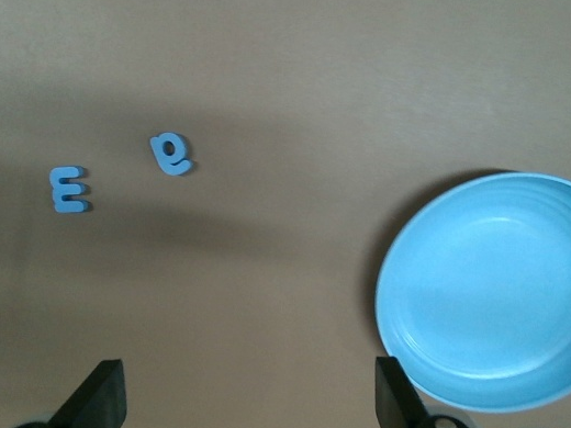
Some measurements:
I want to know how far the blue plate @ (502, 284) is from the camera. 340 millimeters
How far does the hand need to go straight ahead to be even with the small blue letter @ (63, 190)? 175 millimeters
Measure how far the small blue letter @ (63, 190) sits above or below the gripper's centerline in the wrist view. 55 millimeters up
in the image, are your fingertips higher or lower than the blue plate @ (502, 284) lower
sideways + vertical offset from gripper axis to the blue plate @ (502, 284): 192 millimeters right and 22 millimeters down
